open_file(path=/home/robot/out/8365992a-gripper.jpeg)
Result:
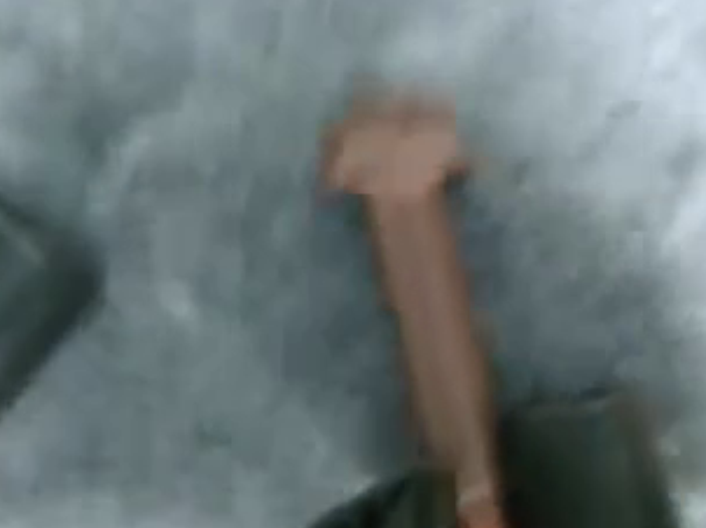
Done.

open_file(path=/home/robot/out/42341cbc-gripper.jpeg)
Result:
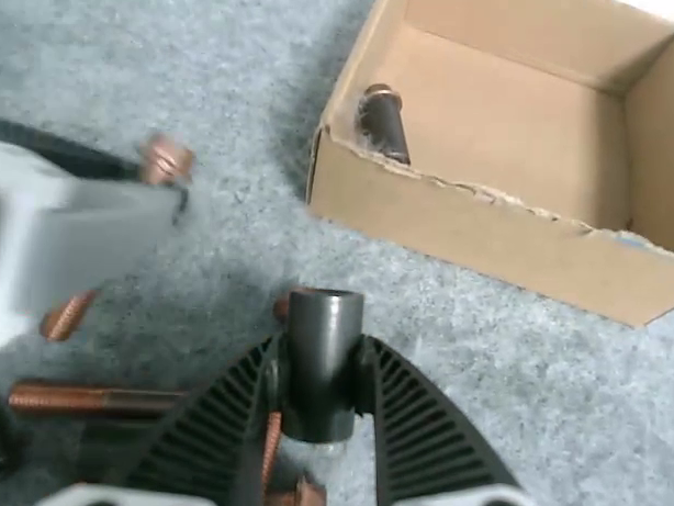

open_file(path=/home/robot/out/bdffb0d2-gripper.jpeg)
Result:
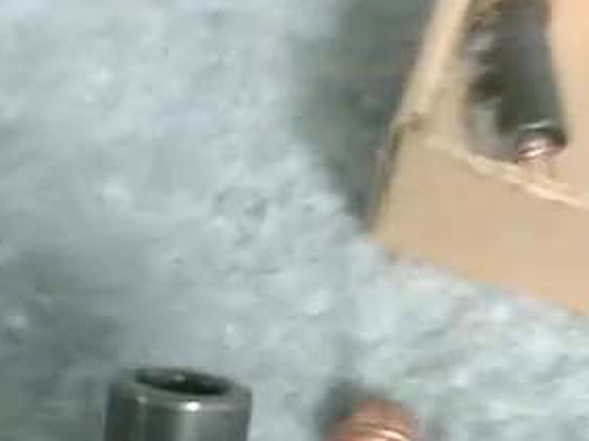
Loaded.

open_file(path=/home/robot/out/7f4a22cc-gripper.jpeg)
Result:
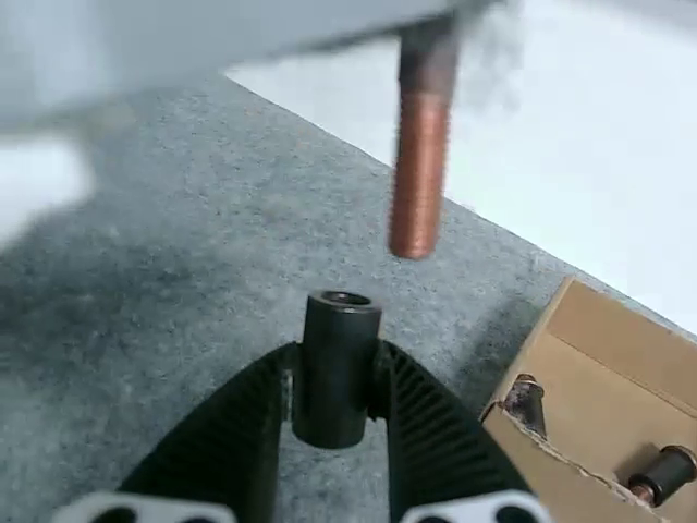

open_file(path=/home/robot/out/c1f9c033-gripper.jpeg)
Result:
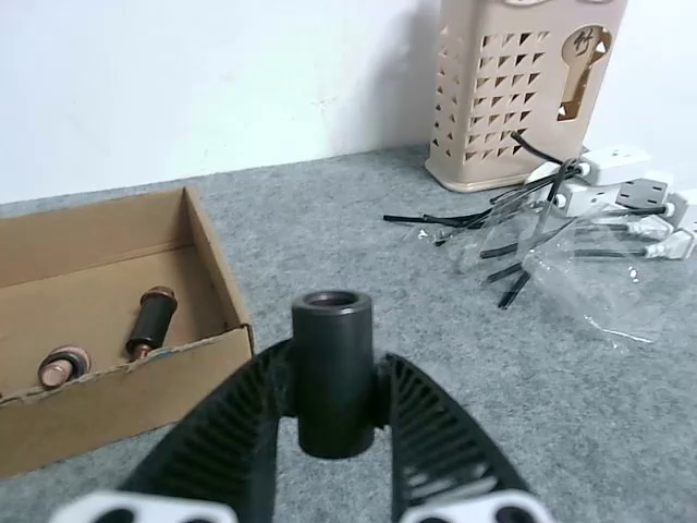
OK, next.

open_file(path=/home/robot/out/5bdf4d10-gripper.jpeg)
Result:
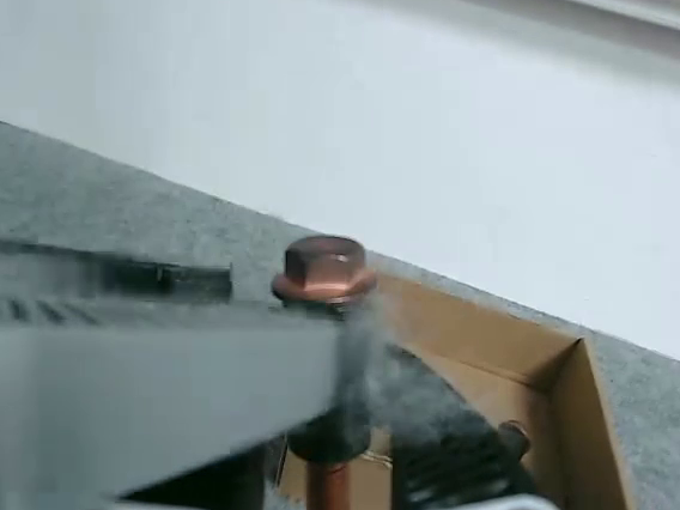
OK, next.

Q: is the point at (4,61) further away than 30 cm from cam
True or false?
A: True.
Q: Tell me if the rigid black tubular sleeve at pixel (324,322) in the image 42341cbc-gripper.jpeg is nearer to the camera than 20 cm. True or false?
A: True.
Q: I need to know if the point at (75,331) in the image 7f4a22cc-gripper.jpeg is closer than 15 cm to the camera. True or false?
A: False.
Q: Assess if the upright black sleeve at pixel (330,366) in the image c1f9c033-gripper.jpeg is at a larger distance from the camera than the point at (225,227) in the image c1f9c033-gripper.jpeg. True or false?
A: False.
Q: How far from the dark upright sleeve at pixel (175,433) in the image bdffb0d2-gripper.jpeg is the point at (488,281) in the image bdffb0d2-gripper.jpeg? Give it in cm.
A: 12.9 cm.
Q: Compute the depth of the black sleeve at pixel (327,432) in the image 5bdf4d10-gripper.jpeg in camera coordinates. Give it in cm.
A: 11.8 cm.
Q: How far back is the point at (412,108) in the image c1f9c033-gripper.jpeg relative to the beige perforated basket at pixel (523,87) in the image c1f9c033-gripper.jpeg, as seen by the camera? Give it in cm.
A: 10.5 cm.
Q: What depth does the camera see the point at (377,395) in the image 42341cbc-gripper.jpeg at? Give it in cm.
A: 10.3 cm.
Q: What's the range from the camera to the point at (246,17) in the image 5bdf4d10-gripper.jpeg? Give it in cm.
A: 48.5 cm.
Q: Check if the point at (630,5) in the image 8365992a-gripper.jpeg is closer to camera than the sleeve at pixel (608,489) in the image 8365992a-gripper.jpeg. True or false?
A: False.
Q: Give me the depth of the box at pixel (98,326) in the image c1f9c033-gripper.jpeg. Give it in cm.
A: 31.0 cm.
